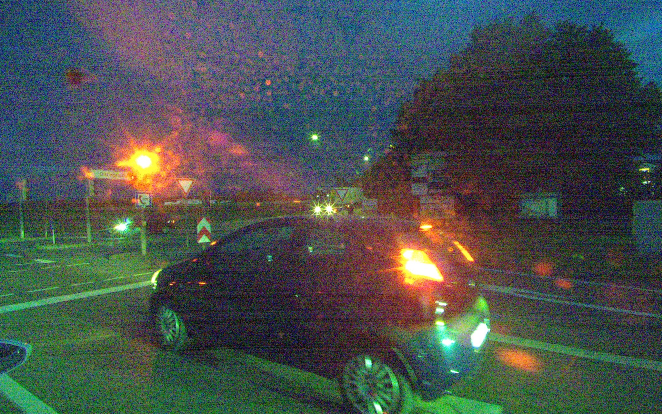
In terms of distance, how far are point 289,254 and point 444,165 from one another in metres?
23.9

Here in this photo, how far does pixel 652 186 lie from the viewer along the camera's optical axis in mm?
27832

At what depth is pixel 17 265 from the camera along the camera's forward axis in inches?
411

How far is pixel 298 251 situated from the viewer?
116 inches

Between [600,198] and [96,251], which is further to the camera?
[600,198]

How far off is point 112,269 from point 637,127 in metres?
23.0

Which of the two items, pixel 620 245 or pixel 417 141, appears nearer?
pixel 620 245

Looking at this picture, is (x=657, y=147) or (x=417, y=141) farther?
(x=417, y=141)

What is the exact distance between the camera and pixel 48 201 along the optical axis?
28.6 metres

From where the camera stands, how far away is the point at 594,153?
17.9m

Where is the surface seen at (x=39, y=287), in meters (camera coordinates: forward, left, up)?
(7.16, 6.17, -1.50)

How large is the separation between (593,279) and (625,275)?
802 millimetres

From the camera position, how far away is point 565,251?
12.0 metres

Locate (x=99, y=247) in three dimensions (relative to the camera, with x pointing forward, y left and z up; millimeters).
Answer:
(15675, 10717, -1544)

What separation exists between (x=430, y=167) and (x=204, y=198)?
28.7m

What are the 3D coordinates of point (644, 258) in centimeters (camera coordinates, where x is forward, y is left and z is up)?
(990, -917, -127)

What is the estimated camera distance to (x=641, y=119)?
16.2m

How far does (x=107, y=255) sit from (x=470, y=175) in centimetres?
1996

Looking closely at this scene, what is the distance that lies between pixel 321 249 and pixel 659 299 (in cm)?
691

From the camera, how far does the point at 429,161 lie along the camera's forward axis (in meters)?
25.5

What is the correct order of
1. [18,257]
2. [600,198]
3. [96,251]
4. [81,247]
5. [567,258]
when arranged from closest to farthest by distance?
[567,258], [18,257], [96,251], [81,247], [600,198]

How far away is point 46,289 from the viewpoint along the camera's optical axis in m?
6.82

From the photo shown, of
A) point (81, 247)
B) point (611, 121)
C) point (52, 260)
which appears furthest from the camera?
point (611, 121)
